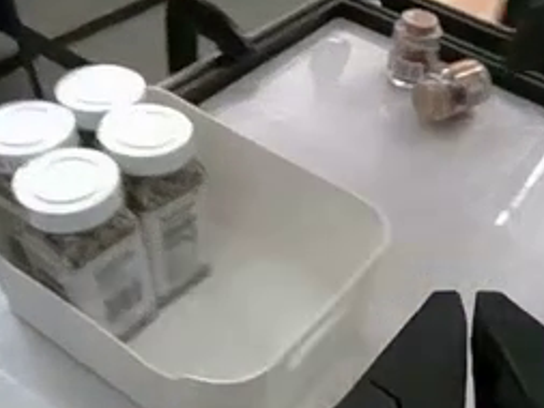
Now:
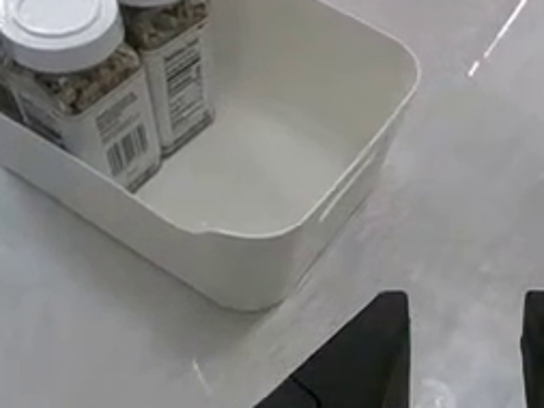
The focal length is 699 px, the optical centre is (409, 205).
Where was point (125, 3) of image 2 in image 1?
[128, 173]
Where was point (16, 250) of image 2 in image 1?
[15, 392]
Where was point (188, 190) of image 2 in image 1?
[177, 337]
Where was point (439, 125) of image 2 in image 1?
[421, 278]
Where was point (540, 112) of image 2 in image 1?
[519, 265]
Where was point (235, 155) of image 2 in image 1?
[226, 305]
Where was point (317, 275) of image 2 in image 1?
out of view
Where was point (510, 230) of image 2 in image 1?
hidden
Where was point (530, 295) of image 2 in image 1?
moved
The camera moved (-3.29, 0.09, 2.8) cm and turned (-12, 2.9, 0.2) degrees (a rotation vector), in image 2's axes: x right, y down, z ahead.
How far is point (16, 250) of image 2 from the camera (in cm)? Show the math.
Match in image 1: (15, 392)
Lens distortion: small
With the camera's turn undone = (15, 392) rotated by (12, -2.9, -0.2) degrees = (-18, 246)
Disparity in x = -18 - 16 = -34 px
Pixels from centre = -18 - 409 = -427 px
Depth = (focal length · move right - pixels from centre · move ahead) / disparity = (699 · (-3.29) - (-427) · 2.8) / (-34) = (-2299.71 - (-1195.6)) / (-34) = -1104.11 / (-34) = 32.5 cm
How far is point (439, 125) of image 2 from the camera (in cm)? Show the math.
Match in image 1: (421, 278)
Lens distortion: small
With the camera's turn undone = (421, 278) rotated by (12, -2.9, -0.2) degrees = (385, 131)
Disparity in x = 385 - 439 = -54 px
Pixels from centre = 385 - 409 = -24 px
Depth = (focal length · move right - pixels from centre · move ahead) / disparity = (699 · (-3.29) - (-24) · 2.8) / (-54) = (-2299.71 - (-67.2)) / (-54) = -2232.51 / (-54) = 41.3 cm
